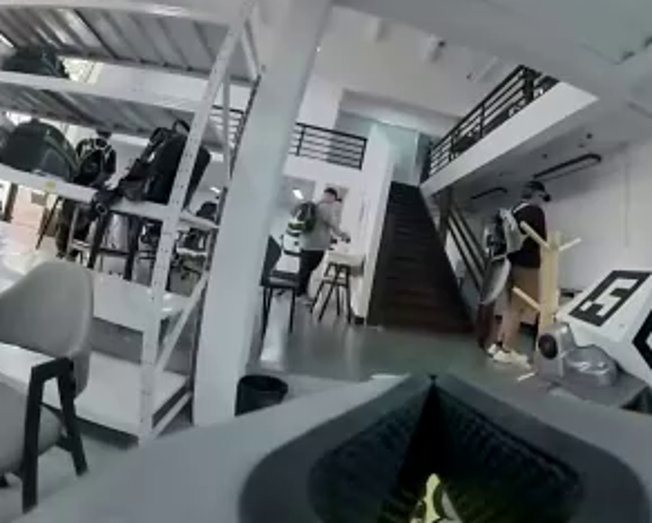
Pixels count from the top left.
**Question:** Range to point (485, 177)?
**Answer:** Looking through the camera, point (485, 177) is about 17.0 ft away.

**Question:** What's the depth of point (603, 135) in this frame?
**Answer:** Point (603, 135) is at a depth of 9.6 ft.

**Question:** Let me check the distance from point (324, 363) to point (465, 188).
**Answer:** From point (324, 363) to point (465, 188) it is 15.3 ft.

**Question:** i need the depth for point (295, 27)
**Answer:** Point (295, 27) lies at roughly 5.9 ft from the camera.

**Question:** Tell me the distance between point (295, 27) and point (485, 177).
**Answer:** Point (295, 27) and point (485, 177) are 14.7 ft apart.

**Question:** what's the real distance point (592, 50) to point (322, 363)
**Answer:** The Euclidean distance from point (592, 50) to point (322, 363) measures 10.9 ft.

